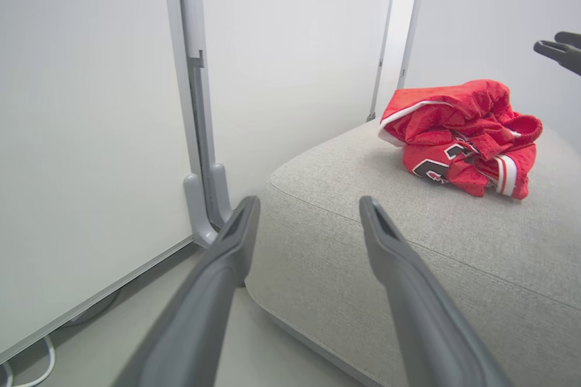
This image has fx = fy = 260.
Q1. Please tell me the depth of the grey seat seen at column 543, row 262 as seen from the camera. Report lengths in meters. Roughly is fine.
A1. 0.25 m.

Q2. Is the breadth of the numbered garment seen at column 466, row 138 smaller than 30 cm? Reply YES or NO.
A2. YES.

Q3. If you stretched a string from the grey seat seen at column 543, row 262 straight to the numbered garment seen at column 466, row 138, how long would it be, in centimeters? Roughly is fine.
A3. 16 cm.

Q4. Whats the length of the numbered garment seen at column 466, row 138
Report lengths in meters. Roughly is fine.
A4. 0.20 m.

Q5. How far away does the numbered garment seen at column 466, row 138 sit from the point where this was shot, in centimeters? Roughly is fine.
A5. 34 cm.

